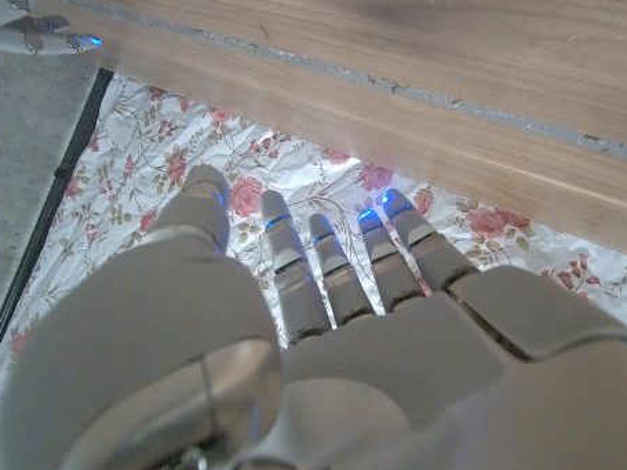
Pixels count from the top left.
If I'm looking through this camera, how far away is the surface at <593, 117> in inches? Round it. Tell me briefly.
Answer: 8 inches from the camera.
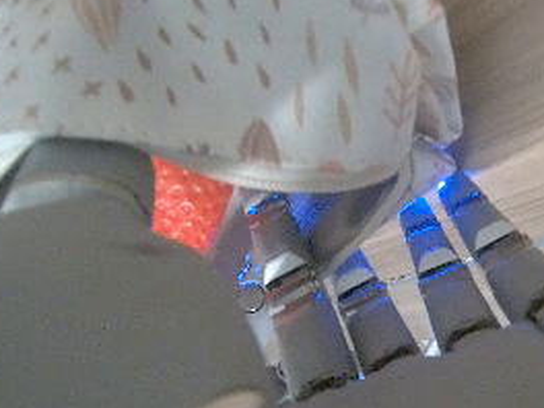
If I'm looking through this camera, how far away is the surface at <516, 143> in inches? Round it. Tell me briefly.
Answer: 6 inches from the camera.
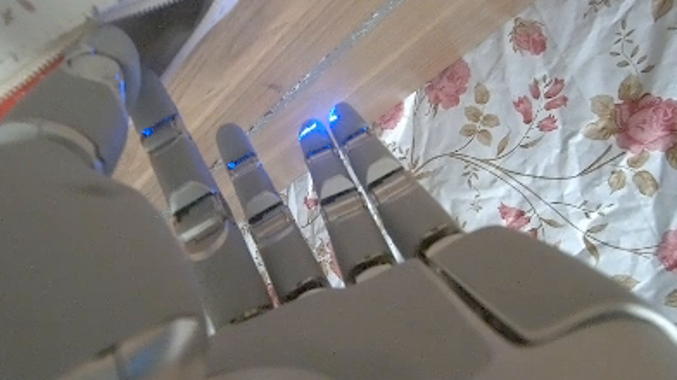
If I'm looking through this camera, how far away is the surface at <650, 7> in inches? Round it. Tell me briefly.
Answer: 17 inches from the camera.
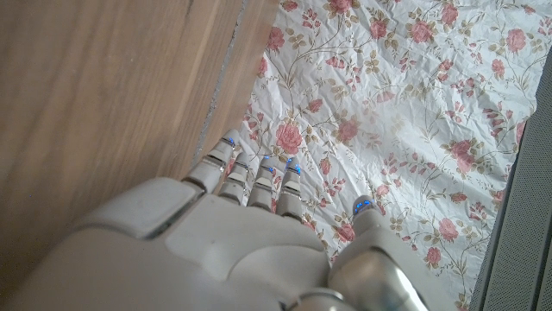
If I'm looking through this camera, how far away is the surface at <65, 87> in inches? Round it. Tell me briefly.
Answer: 4 inches from the camera.
